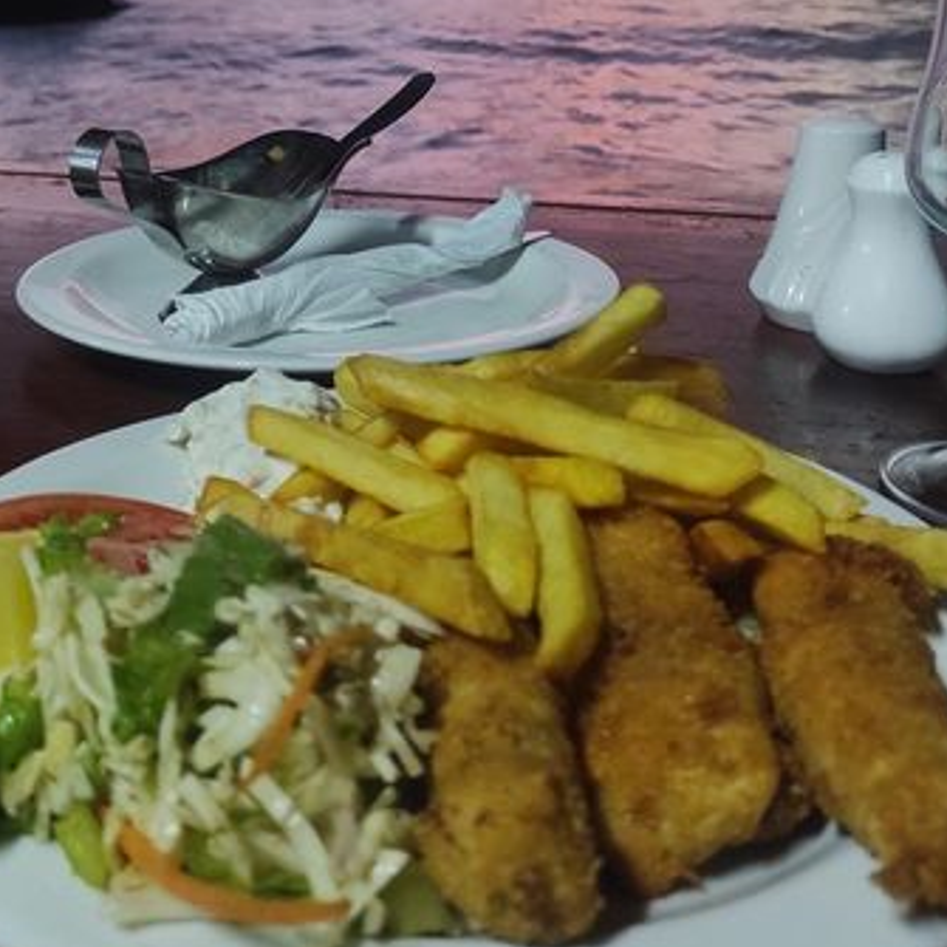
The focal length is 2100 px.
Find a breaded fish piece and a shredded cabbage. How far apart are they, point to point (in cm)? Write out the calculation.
Breaded fish piece: pixel (671, 710), depth ≈ 42.5 cm
Shredded cabbage: pixel (221, 725), depth ≈ 40.1 cm
Gap across the image ≈ 9.0 cm
Depth gap = 42.5 − 40.1 = 2.4 cm
Total distance = √(gap across the image² + depth gap²) = √(9.0² + 2.4²) = 9.3 cm
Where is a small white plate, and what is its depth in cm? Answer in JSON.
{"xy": [419, 329], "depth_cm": 69.2}
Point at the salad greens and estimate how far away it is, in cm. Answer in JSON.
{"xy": [114, 742], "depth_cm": 40.1}
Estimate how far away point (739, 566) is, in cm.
49.4
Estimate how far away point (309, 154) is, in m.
0.77
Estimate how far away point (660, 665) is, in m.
0.44
